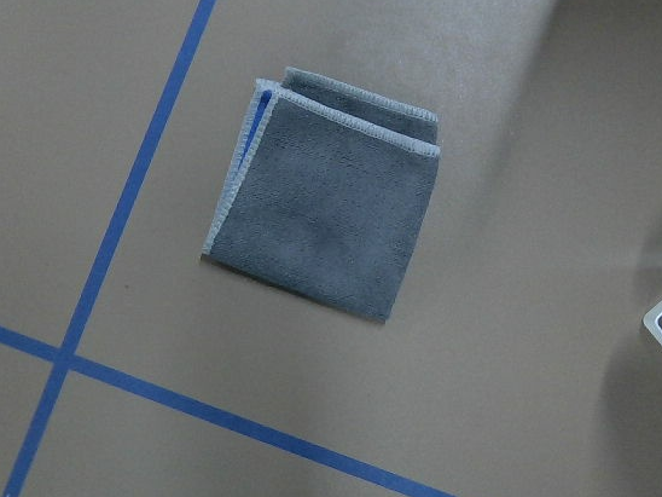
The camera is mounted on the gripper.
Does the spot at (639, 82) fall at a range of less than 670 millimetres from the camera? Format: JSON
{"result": true}

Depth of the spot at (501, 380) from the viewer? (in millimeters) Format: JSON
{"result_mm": 355}

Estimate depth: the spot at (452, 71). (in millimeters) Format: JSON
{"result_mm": 363}

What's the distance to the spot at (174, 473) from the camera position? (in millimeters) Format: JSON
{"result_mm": 354}

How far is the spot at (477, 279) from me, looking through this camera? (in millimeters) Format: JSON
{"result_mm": 357}

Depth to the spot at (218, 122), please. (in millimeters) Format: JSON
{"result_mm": 362}

